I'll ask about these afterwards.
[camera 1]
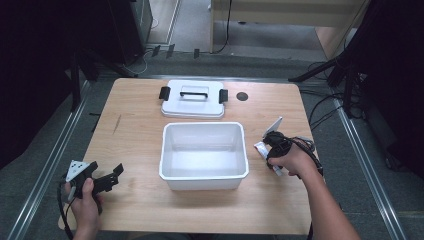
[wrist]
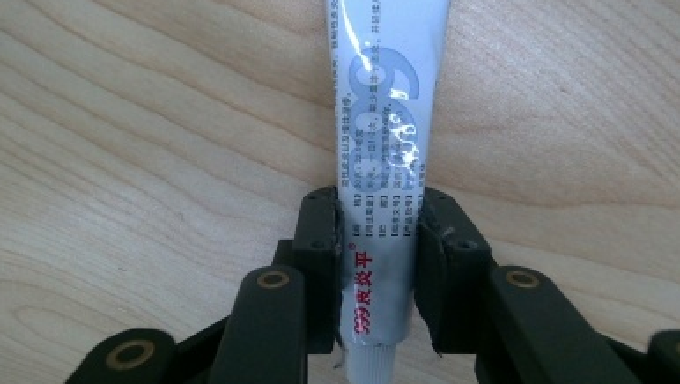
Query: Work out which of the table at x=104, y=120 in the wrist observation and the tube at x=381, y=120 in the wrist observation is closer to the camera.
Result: The tube.
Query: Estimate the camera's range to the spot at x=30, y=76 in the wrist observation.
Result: About 9.9 centimeters.
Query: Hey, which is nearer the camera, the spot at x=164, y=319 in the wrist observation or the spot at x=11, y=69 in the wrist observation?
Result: The spot at x=11, y=69 in the wrist observation.
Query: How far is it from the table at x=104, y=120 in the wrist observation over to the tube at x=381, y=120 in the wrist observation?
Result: About 7.7 centimeters.
